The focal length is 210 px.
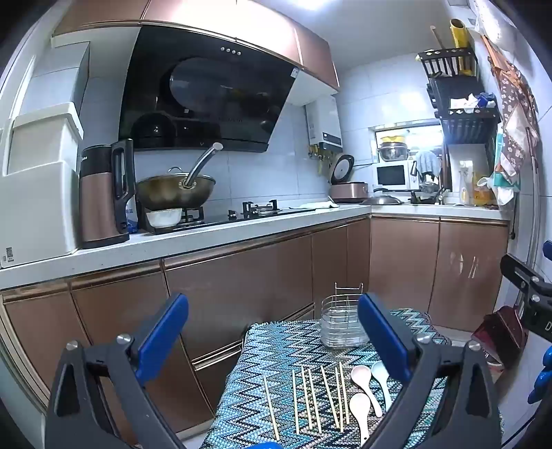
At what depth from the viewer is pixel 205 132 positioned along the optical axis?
964 mm

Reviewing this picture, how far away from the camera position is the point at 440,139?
120.6 cm

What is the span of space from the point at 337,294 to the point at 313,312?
0.206 meters

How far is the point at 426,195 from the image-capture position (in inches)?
50.77

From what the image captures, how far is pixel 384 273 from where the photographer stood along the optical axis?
1.187 meters

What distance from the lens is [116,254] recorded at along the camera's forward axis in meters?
0.381

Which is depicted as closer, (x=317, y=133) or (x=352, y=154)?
(x=317, y=133)

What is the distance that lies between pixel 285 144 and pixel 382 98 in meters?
1.048

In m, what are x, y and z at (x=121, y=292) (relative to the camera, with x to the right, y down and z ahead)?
(-0.358, 0.142, 0.393)

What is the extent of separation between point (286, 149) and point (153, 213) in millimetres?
1193

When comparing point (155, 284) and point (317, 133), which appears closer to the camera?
point (155, 284)

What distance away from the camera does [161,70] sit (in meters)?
0.572

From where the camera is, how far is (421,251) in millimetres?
987

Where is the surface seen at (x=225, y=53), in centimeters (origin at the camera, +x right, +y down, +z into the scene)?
(-21.6, -80.6, 68.4)

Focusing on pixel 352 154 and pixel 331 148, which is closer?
pixel 331 148

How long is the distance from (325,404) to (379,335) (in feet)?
1.258

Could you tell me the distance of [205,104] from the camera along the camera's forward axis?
0.761 meters

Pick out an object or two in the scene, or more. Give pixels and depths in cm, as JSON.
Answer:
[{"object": "copper-brown cabinet doors", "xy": [241, 276], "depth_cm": 62.4}, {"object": "blue-and-teal zigzag woven cloth", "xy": [276, 345], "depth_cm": 54.9}]
